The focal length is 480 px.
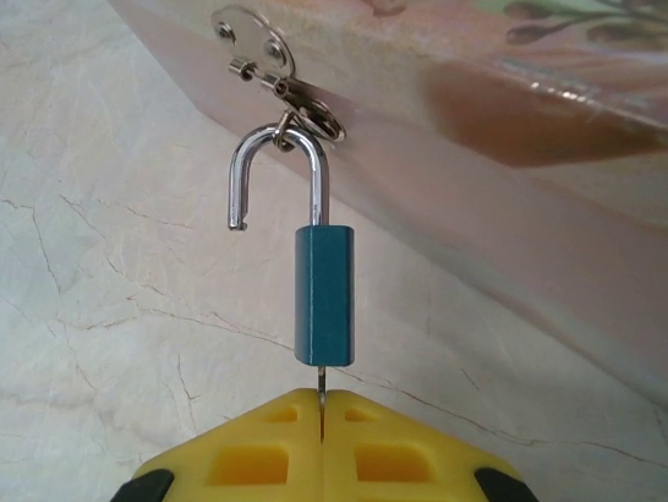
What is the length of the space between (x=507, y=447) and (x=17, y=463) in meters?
0.153

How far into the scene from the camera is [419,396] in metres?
0.122

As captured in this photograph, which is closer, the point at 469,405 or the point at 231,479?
the point at 231,479

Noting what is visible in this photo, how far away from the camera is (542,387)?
0.114 metres

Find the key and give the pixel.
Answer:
[321,383]

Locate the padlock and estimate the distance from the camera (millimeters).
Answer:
(322, 294), 83 millimeters

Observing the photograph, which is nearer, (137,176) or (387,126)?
(387,126)

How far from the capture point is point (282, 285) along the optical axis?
0.151 metres

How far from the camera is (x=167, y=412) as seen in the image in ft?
0.477

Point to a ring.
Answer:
[280,132]

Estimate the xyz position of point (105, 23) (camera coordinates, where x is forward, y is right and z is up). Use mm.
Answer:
(284, -141, 140)

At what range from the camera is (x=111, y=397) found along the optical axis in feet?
0.508

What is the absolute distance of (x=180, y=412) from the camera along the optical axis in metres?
0.144

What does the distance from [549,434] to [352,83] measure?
88 mm

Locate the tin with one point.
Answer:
[516,101]

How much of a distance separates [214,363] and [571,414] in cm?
9.7

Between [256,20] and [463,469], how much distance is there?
75 mm

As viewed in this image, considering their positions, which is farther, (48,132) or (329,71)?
(48,132)

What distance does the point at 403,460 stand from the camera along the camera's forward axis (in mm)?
73

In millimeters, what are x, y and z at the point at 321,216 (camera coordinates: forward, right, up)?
(95, -3, 7)

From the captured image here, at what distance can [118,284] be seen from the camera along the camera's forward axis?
0.581 feet
